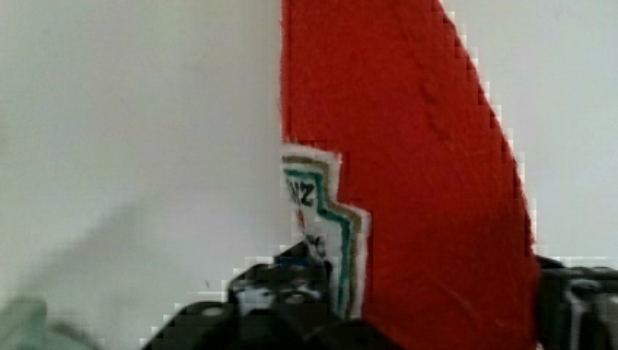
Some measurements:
Judging by eye, the point at <554, 308> is 0.122 metres from the camera.
The z-distance from the camera to the point at <560, 311> is 0.120 metres.
Going straight from the point at <516, 283> to the point at <560, 311> covers 0.015 metres.
Looking through the camera, the point at <522, 274> is about 0.134 metres away.
The Euclidean distance from the point at <541, 327> to the point at <540, 320> measures 0.002 metres.
Looking through the camera, the point at <538, 295> is about 0.130 metres away.
